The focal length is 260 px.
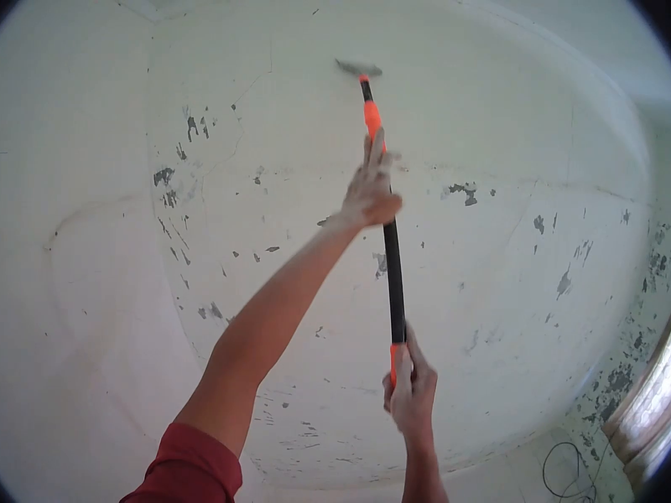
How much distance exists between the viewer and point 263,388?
0.851 m

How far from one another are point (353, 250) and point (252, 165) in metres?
0.332

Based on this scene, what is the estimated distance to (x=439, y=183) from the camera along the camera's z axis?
0.607m

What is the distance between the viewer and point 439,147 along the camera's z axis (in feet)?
1.898

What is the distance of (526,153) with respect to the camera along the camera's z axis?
0.594 metres

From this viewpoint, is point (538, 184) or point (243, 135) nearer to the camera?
point (243, 135)

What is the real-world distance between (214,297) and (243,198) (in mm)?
311

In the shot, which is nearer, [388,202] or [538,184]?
[388,202]

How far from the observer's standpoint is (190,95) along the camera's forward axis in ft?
1.632

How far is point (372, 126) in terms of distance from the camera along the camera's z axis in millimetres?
444

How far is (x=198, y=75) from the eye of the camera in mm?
482

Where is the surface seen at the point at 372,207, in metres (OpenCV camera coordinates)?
(0.053, -0.063, 0.363)

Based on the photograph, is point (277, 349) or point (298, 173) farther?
point (298, 173)

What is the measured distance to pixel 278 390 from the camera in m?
0.845

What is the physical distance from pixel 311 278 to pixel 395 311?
0.135 metres

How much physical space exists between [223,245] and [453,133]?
2.212 feet

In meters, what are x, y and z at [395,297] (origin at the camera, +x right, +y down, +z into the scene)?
(0.088, 0.067, 0.370)

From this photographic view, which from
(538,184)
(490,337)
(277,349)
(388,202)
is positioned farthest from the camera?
(490,337)

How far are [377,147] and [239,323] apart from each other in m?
0.349

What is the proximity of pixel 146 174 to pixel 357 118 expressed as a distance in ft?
1.911

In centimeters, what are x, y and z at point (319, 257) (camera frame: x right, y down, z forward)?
(-2.1, 0.8, 33.1)

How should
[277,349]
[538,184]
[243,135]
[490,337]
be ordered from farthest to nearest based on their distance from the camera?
[490,337] → [538,184] → [243,135] → [277,349]

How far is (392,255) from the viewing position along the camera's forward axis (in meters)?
0.383
